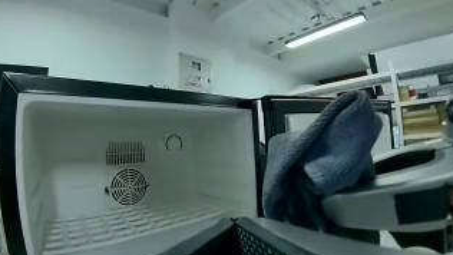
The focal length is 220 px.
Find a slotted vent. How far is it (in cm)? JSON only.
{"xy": [121, 152], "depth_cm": 44.8}
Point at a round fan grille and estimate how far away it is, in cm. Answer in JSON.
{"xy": [129, 185], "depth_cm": 44.0}
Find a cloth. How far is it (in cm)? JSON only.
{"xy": [314, 162], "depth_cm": 11.8}
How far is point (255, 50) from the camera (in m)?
3.704
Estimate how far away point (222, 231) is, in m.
0.091
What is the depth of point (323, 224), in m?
0.124
